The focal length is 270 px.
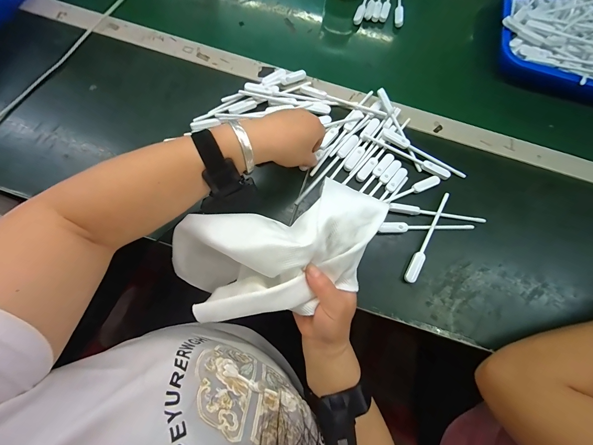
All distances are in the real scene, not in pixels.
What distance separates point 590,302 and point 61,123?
2.641ft

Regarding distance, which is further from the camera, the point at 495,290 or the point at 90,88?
the point at 90,88

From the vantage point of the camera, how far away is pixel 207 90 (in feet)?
1.469

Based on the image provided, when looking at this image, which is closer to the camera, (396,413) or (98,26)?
(98,26)

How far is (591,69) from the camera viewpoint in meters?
0.464

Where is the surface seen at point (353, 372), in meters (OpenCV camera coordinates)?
(0.068, 0.179, 0.328)

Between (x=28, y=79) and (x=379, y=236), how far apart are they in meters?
0.594

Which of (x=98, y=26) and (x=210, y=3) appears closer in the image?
(x=98, y=26)

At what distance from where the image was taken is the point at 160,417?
21.5 centimetres

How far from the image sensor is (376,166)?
0.413 metres

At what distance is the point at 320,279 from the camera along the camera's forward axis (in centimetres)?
30.2

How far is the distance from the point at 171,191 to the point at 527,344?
443mm

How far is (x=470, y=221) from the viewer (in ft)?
1.311

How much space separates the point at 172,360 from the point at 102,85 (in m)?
0.439

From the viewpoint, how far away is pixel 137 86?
17.42 inches

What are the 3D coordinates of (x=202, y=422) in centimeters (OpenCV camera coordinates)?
(-7.9, 16.9, 23.2)

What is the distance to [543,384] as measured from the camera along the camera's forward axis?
0.289m

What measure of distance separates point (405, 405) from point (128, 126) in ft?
2.625

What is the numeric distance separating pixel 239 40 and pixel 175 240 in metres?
0.403

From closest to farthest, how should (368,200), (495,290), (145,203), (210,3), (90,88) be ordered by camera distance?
(145,203), (368,200), (495,290), (90,88), (210,3)

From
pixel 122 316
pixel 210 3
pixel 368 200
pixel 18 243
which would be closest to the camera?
pixel 18 243

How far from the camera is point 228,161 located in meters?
0.287

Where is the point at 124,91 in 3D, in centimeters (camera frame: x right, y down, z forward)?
(-27.6, -21.0, 44.1)
